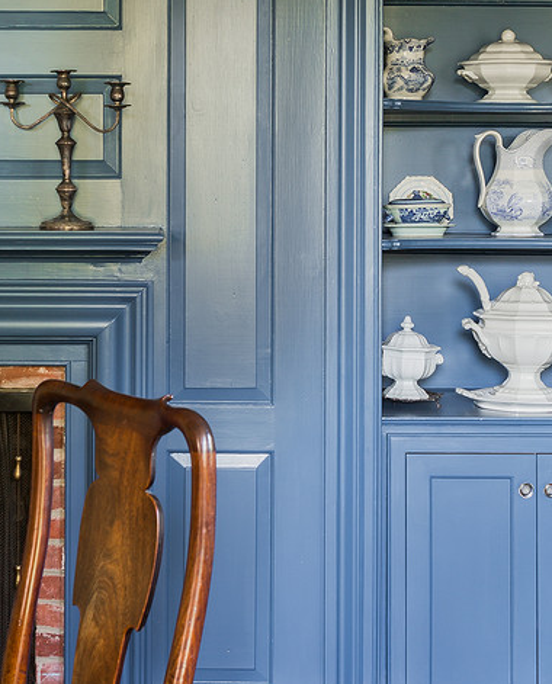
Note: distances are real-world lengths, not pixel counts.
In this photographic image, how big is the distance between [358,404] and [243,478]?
0.36 metres

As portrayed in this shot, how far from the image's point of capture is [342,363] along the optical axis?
10.6ft

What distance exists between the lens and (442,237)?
11.0 feet

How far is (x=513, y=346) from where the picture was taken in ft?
11.0

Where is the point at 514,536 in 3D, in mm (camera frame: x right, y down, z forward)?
(624, 508, 3248)

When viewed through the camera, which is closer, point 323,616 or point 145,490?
point 145,490

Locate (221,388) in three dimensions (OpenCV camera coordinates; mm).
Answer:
(-144, 121, 3218)

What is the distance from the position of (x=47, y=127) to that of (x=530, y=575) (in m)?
1.73

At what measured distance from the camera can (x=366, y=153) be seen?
320cm

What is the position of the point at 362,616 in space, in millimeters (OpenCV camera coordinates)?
(225, 718, 3242)

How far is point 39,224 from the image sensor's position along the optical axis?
3.17 metres

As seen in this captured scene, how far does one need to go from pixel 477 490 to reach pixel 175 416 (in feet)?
5.89

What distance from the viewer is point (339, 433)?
10.6 ft

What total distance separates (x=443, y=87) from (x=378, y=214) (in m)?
0.64

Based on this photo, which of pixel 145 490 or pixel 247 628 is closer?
pixel 145 490

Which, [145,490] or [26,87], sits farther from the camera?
[26,87]

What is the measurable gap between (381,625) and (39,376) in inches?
43.6

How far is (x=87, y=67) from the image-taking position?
125 inches

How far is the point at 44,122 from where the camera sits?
10.5 ft

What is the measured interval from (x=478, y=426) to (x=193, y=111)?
1109 mm

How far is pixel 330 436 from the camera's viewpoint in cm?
323
